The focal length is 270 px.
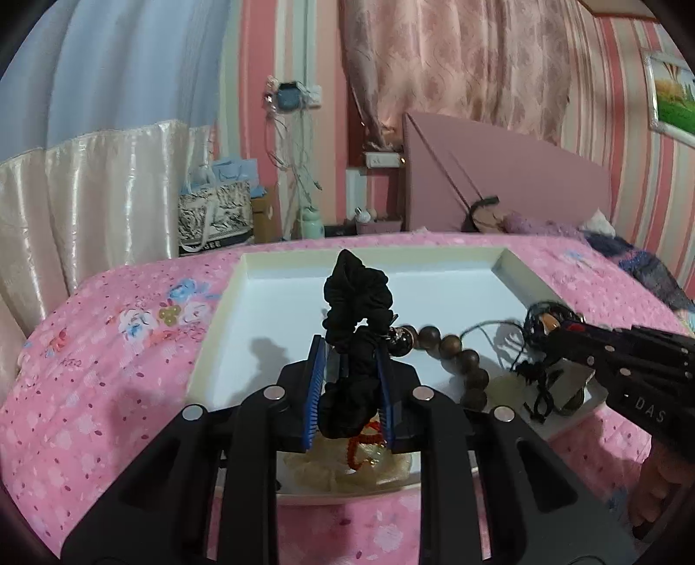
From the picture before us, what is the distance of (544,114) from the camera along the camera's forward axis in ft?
3.28

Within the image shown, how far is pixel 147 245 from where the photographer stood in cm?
45.1

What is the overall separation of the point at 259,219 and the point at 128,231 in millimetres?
457

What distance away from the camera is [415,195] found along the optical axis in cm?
102.2

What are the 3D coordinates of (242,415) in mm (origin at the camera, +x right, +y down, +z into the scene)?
(-29, 39, 64)

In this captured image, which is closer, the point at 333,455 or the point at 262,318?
the point at 333,455

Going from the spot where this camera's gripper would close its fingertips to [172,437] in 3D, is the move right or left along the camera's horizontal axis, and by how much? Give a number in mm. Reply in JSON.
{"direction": "left", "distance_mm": 47}

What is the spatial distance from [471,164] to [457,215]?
24.7cm

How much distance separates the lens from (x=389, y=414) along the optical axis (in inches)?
2.81

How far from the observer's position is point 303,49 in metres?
0.76

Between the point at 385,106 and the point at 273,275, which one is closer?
the point at 273,275

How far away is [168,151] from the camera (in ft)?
1.38

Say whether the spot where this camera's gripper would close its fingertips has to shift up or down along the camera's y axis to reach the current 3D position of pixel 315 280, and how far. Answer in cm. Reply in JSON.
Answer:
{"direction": "up", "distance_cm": 3.2}

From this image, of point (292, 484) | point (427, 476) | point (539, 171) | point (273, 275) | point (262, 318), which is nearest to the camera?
point (427, 476)

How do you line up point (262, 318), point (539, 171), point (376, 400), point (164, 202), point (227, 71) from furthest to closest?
point (539, 171) → point (227, 71) → point (164, 202) → point (262, 318) → point (376, 400)

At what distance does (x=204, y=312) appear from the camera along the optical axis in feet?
0.77

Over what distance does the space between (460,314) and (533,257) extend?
207mm

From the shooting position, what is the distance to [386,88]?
885 millimetres

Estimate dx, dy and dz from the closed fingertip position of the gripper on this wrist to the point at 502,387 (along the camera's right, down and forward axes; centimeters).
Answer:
(11.6, 4.6, 3.4)

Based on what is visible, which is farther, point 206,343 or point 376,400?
point 206,343

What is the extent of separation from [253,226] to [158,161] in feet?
1.37

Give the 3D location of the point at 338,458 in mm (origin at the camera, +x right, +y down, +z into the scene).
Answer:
(-4, 88, 110)

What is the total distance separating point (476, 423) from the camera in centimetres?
6.6

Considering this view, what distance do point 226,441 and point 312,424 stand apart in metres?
0.03

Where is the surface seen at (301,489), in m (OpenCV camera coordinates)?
(-0.024, 0.112, 0.109)

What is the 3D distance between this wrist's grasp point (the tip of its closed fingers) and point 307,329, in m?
0.10

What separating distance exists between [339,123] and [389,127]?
0.22 metres
